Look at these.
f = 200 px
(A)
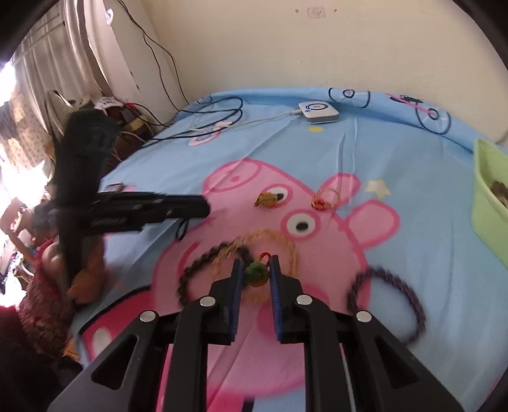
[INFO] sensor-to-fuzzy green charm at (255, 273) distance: 11.8 cm.
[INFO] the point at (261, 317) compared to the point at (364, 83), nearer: The point at (261, 317).
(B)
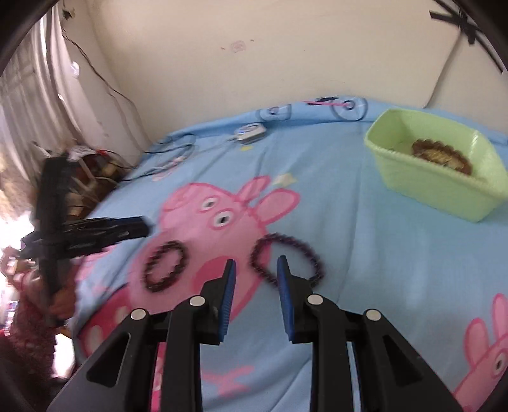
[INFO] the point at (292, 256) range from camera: 16.0 cm.
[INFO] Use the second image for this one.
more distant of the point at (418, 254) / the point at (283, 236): The point at (283, 236).
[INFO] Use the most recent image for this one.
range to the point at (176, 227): 24.4 cm.
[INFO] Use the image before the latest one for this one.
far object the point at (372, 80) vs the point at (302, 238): The point at (372, 80).
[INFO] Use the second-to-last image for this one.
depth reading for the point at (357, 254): 12.9 cm.
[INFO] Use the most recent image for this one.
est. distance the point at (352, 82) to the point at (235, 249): 36.4 cm.
